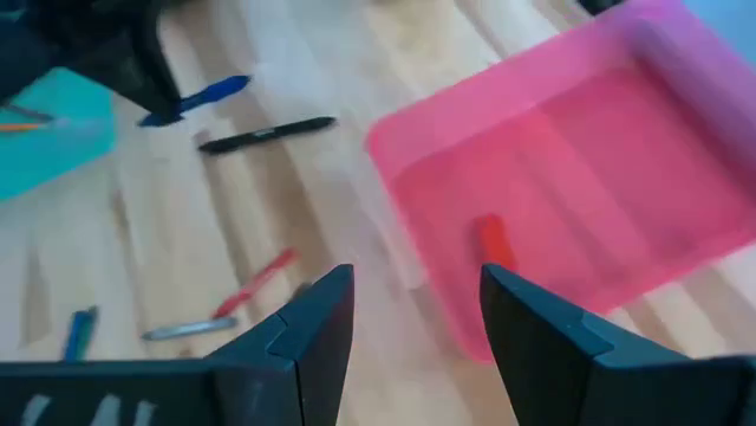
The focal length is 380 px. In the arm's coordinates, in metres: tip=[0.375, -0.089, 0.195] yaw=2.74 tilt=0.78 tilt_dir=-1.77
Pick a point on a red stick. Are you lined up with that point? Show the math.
Red stick: at (287, 256)
Spot straight below the gripper: (453, 339)
Gap right in the image ≈ -0.141 m
Gap up in the image ≈ 0.073 m
Image right, in the arm's axes = (cos(yaw), sin(yaw)) = (cos(2.74), sin(2.74)) = (-0.920, 0.391)
Image up, in the arm's axes = (-sin(yaw), cos(yaw)) = (-0.391, -0.920)
Move = gap right × image right + gap up × image up = -0.141 × (-0.920, 0.391) + 0.073 × (-0.391, -0.920) = (0.101, -0.122) m
New position = tip + move = (0.375, -0.089) + (0.101, -0.122) = (0.476, -0.211) m
Distance to move = √(0.101² + (-0.122)²) = 0.158 m
Lined up (within 0.02 m)? 0.158 ≥ 0.02, so no
